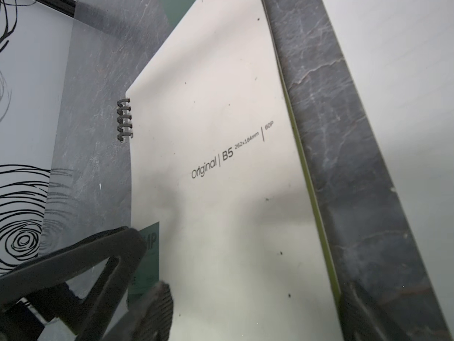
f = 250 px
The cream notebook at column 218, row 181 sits 7 cm from the gripper's fingertips.
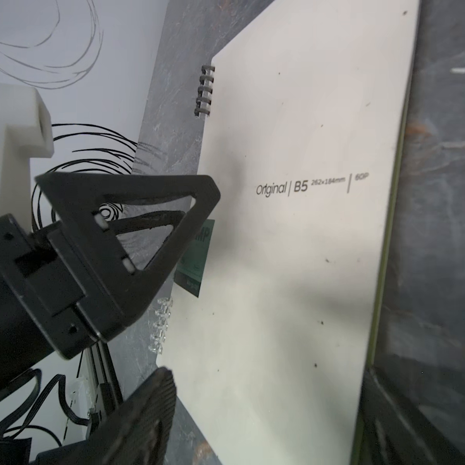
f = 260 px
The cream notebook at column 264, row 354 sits 4 cm from the gripper's fingertips.
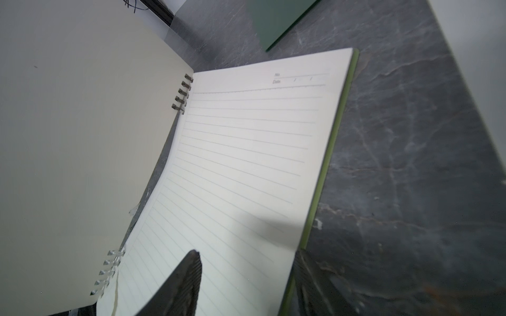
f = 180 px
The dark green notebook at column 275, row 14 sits 22 cm from the gripper's fingertips.
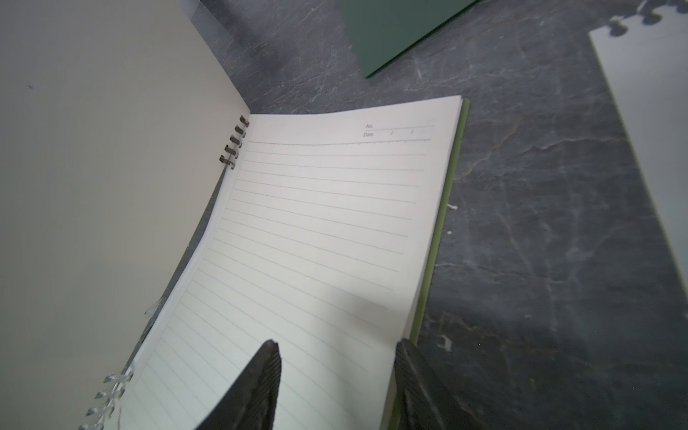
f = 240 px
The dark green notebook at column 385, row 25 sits 20 cm from the gripper's fingertips.
